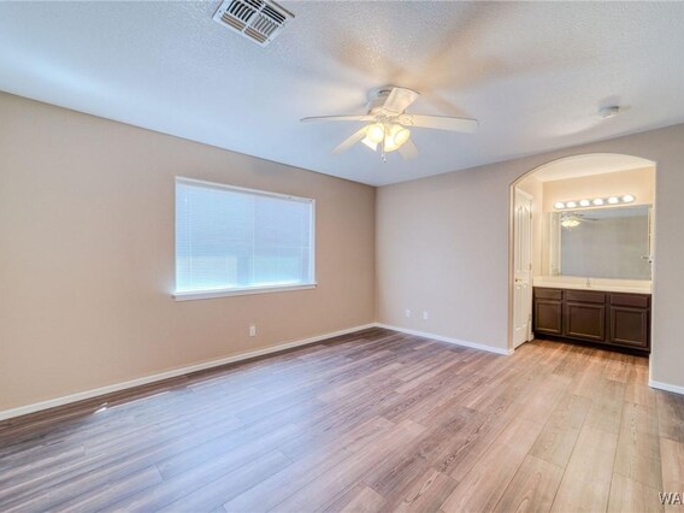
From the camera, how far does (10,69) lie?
2.09m

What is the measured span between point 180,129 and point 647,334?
234 inches

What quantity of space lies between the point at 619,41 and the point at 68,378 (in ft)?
15.3

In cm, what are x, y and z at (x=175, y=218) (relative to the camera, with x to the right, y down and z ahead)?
(-178, -40, 329)

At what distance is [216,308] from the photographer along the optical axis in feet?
11.8

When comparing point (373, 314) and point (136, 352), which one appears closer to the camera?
point (136, 352)

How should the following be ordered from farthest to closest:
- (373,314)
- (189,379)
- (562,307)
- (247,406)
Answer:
(373,314)
(562,307)
(189,379)
(247,406)

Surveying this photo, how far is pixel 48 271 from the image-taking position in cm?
258

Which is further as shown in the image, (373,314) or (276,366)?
(373,314)

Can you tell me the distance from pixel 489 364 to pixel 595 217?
3121 millimetres

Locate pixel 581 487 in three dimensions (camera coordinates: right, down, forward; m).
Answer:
(1.35, 1.31, 1.75)

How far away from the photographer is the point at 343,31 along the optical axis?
1.71 meters

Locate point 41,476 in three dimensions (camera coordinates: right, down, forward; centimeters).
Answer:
(-178, 130, 182)

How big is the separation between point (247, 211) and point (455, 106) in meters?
2.61

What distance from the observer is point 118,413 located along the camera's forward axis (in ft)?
8.23

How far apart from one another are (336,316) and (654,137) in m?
4.26

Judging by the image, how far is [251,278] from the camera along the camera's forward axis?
3.97 metres

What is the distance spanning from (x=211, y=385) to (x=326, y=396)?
3.82 ft

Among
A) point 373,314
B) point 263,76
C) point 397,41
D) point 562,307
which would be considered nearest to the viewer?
point 397,41

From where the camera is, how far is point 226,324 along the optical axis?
12.1 ft

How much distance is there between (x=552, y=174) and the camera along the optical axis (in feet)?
15.4

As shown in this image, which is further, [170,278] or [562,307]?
[562,307]

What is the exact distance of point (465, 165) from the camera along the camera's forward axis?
14.0 feet
